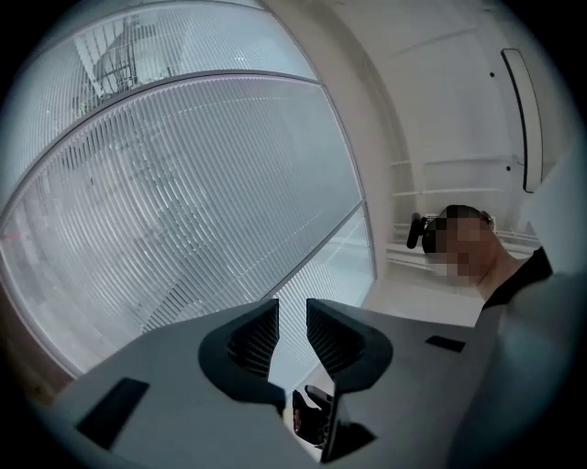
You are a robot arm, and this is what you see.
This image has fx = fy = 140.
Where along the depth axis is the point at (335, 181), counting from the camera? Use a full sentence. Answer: The point at (335, 181) sits 904 millimeters from the camera.
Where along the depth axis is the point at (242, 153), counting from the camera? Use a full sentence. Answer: The point at (242, 153) sits 517 millimeters from the camera.
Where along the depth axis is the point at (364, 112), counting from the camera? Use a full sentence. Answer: The point at (364, 112) sits 1190 millimeters from the camera.
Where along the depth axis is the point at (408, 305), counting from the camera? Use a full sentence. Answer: The point at (408, 305) sits 1338 millimeters from the camera.
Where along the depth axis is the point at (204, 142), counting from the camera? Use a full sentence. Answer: The point at (204, 142) sits 419 millimeters from the camera.
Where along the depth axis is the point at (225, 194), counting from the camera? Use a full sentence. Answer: The point at (225, 194) sits 492 millimeters from the camera.
